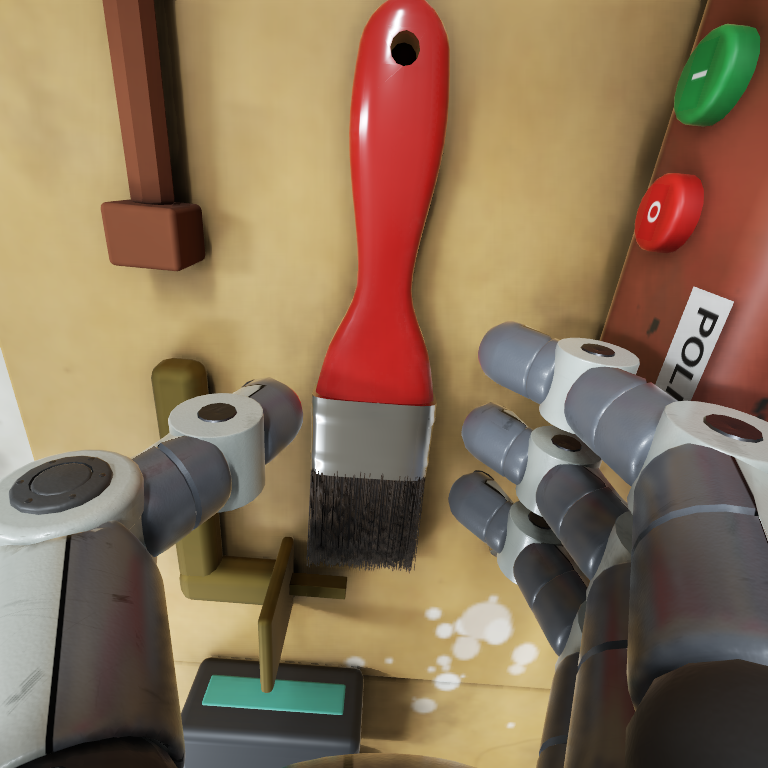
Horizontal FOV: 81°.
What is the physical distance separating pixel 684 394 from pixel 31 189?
0.23 meters

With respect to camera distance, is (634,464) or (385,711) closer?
(634,464)

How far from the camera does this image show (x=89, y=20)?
139mm

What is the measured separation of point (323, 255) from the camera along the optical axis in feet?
0.55

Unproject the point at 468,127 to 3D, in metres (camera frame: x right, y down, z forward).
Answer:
(0.028, -0.086, 0.150)

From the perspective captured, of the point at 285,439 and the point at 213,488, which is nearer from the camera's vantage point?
the point at 213,488

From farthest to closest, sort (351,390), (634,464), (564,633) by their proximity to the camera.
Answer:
(351,390), (564,633), (634,464)

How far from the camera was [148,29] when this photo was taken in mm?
128

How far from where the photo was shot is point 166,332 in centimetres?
18.3

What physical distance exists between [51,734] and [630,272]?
180 mm

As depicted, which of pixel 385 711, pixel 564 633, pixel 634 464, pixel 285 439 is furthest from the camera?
pixel 385 711

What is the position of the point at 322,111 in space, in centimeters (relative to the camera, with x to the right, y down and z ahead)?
(-2.1, -9.1, 14.9)

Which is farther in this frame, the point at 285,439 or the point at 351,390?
the point at 351,390

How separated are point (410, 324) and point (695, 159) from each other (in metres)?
0.10

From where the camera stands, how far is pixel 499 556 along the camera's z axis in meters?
0.15

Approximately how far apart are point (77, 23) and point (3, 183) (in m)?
0.06

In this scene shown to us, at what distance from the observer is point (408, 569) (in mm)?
219

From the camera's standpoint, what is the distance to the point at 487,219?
0.16m

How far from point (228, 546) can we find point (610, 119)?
24.9 centimetres

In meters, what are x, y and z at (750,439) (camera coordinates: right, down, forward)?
(0.067, 0.010, 0.081)

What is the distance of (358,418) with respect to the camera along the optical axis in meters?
0.18

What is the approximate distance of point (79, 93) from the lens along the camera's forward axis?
148 mm

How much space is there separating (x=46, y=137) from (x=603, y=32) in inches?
7.35
